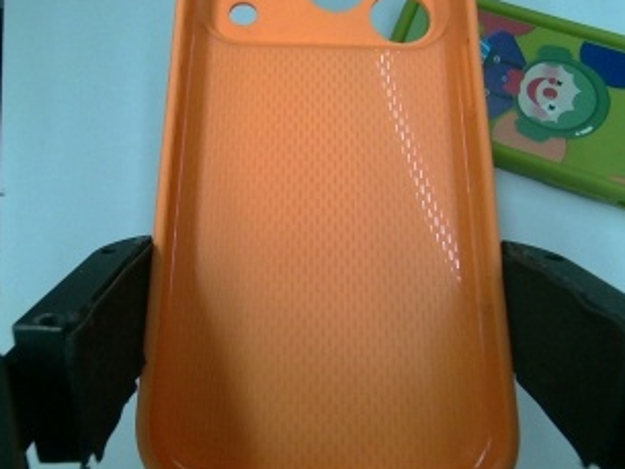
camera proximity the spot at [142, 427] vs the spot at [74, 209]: The spot at [142, 427].
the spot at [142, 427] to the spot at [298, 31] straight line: 9 centimeters.
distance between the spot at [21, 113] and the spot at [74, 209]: 6 centimeters.
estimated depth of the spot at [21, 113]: 20 centimeters.
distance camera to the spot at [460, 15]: 11 centimeters.
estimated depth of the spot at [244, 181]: 9 centimeters.
